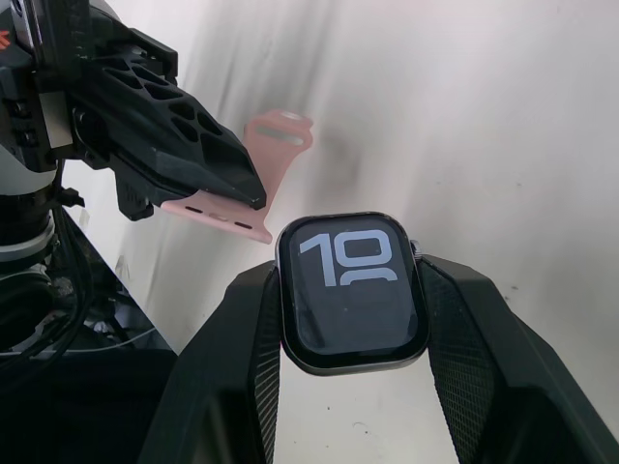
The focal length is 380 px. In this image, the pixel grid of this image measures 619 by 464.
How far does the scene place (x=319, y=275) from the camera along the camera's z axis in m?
0.092

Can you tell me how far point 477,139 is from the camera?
14.5 cm

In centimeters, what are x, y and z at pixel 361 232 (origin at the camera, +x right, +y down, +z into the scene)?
(1.3, 0.0, 9.6)

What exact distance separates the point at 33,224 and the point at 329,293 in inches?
9.67

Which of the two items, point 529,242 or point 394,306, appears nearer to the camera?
point 394,306

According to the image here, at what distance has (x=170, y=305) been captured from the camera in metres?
0.307

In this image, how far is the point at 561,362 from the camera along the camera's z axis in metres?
0.061

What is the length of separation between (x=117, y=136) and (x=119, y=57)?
0.113 feet

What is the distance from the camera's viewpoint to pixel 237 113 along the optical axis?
27.1cm

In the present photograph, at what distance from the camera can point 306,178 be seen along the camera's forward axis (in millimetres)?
211

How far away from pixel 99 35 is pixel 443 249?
0.153m

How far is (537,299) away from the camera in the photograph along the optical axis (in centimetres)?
12.4

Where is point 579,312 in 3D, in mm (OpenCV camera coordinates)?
(83, 24, 116)

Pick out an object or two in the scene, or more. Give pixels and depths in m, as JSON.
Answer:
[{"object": "pale pink strap", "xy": [217, 215], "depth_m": 0.114}]

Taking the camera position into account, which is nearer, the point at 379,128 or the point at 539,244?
the point at 539,244

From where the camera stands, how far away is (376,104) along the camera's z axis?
0.599ft

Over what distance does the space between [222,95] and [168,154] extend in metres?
0.195
